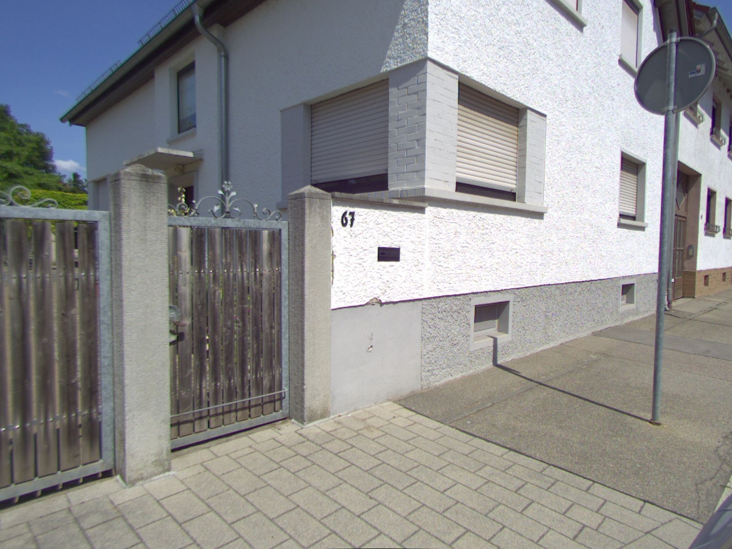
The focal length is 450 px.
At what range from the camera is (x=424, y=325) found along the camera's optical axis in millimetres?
4564

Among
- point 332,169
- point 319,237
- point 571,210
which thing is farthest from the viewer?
point 571,210

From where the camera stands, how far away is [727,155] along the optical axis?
15364 mm

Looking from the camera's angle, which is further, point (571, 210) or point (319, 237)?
point (571, 210)

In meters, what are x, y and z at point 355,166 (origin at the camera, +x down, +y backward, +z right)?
(-1.24, -5.42, -0.12)

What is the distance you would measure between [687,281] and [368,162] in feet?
42.2

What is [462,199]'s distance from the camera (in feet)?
15.7

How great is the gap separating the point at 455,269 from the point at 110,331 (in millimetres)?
3280

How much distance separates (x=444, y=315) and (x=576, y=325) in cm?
354

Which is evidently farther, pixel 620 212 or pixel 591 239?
pixel 620 212

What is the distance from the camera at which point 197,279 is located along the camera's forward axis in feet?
10.3

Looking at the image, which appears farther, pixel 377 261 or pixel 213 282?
pixel 377 261

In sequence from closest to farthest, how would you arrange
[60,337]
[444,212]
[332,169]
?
[60,337], [444,212], [332,169]

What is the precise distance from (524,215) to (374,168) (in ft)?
6.95

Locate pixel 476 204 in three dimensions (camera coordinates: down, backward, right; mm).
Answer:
(-758, -5078, 1242)

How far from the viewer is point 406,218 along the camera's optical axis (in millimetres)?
4296

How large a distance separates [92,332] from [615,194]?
8333 mm

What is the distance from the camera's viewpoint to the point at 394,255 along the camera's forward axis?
4157 millimetres

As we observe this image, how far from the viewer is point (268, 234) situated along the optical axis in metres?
3.55

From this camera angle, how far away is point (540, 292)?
628 centimetres

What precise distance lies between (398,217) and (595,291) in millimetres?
5074

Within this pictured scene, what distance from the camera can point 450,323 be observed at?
4.87 metres

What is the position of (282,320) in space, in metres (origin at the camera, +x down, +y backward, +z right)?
(0.35, -3.64, -0.66)
